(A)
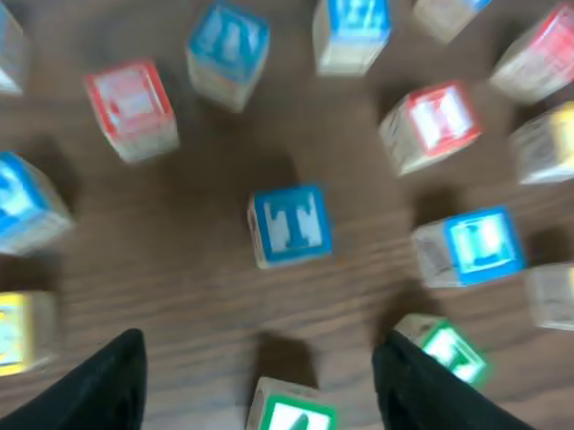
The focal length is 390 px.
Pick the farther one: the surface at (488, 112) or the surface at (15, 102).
That's the surface at (488, 112).

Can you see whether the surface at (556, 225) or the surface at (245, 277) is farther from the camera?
The surface at (556, 225) is more distant.

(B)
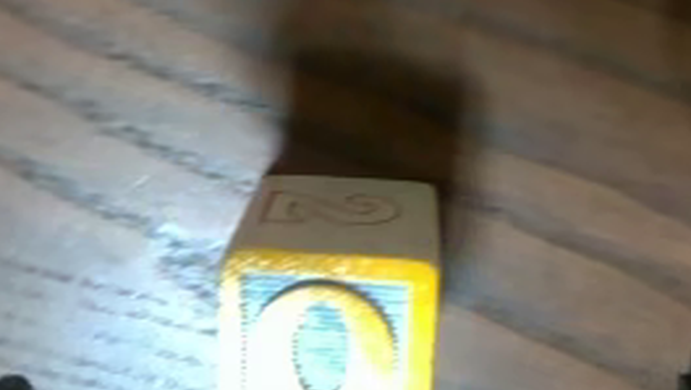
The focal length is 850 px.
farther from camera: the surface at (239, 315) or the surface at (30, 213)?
The surface at (30, 213) is further away.

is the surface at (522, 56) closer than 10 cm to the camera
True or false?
false

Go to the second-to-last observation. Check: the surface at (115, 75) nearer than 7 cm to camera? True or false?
false

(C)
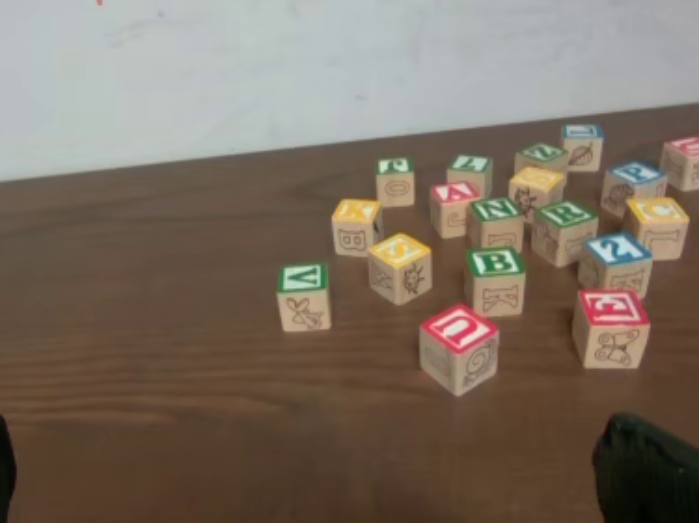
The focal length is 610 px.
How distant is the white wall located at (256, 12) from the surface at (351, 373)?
About 36.3 cm, straight-line.

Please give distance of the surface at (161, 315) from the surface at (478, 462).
It's about 22.2 cm.

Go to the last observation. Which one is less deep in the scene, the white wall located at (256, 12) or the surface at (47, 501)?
Pretty sure it's the surface at (47, 501).

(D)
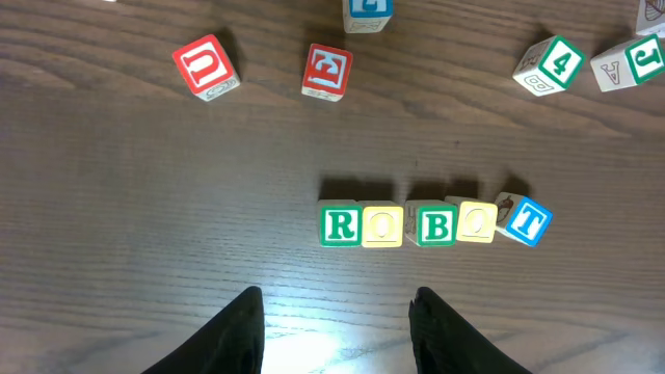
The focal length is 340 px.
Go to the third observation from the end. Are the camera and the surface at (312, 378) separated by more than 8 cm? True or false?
true

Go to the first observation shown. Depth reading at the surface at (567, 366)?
Close to 21.6 cm.

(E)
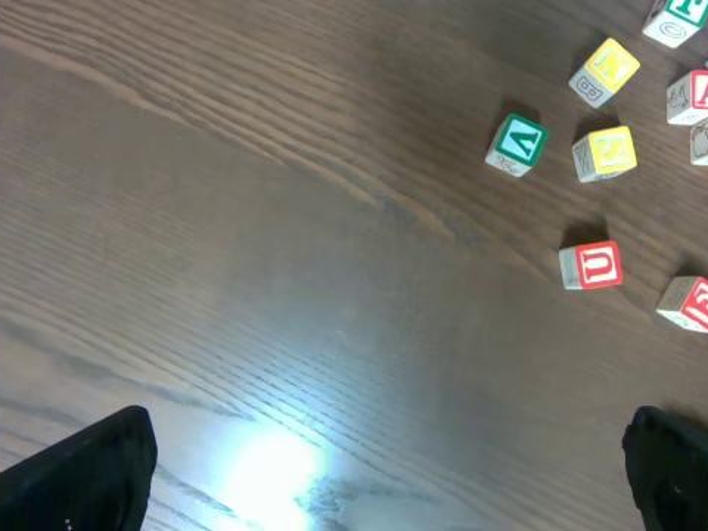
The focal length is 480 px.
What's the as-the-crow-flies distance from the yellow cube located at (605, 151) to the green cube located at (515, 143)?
roughly 6.4 cm

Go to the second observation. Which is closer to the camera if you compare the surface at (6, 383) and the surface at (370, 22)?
The surface at (6, 383) is the nearer one.

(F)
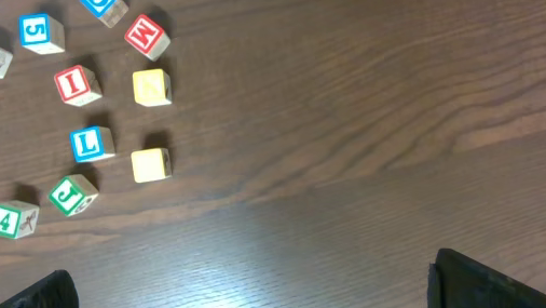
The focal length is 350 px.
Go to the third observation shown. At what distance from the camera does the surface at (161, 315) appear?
Roughly 39.9 cm.

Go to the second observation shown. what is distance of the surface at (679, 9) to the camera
It's about 12.9 cm away.

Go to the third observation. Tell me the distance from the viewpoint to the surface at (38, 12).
52.5 cm or so.

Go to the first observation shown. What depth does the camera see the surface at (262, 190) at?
It's 20.2 cm away.

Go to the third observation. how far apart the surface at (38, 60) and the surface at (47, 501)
Around 43.4 cm.

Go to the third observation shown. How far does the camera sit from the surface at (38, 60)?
About 54.8 cm.

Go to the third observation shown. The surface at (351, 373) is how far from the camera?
34.5 cm.

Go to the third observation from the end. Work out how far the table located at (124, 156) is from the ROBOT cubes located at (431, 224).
Looks like 23.2 cm.

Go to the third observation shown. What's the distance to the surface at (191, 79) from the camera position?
Its depth is about 57.0 cm.

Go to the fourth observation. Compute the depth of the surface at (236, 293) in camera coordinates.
About 26.7 cm.

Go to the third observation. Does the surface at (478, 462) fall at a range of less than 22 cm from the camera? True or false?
false

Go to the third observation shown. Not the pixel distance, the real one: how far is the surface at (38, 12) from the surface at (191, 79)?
I'd say 15.0 cm.

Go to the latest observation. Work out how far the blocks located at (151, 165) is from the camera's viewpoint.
33.7 cm from the camera.

